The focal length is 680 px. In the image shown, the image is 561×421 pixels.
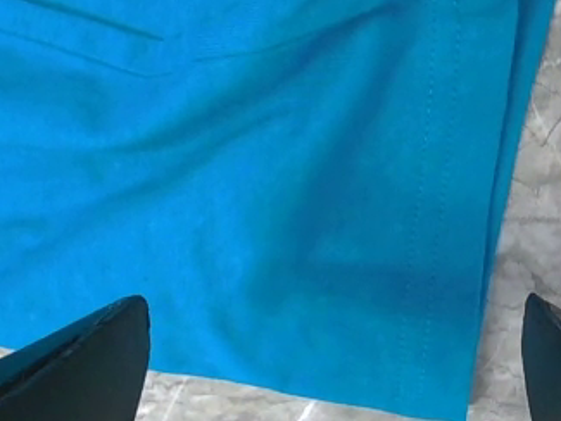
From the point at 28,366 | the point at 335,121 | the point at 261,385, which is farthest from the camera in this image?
the point at 261,385

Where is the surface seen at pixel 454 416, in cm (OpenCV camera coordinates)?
(5.0, 5.9, 18.9)

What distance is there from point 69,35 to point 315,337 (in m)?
0.11

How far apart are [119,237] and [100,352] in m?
0.09

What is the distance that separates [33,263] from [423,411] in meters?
0.13

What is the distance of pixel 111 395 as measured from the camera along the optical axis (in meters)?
0.13

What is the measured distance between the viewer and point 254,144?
0.20 metres

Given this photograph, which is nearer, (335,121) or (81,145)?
(335,121)

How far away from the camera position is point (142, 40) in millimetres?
196

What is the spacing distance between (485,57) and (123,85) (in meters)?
0.10

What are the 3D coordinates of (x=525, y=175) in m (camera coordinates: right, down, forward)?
(0.066, -0.010, 0.178)

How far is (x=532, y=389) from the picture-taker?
13.3 cm

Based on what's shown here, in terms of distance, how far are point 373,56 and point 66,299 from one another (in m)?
0.12

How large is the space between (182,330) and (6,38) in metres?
0.10

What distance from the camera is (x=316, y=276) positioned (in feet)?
0.64

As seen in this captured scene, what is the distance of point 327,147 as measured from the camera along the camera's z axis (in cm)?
18.9

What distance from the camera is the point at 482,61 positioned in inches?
6.57

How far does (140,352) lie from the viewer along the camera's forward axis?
14.7cm

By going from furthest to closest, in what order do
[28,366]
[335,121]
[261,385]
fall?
[261,385], [335,121], [28,366]

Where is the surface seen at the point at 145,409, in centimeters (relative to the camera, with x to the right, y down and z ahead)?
(-4.4, 6.7, 23.0)

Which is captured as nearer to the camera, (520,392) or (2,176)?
(520,392)

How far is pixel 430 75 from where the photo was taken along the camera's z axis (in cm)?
17.3

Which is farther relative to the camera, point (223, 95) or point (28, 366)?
point (223, 95)
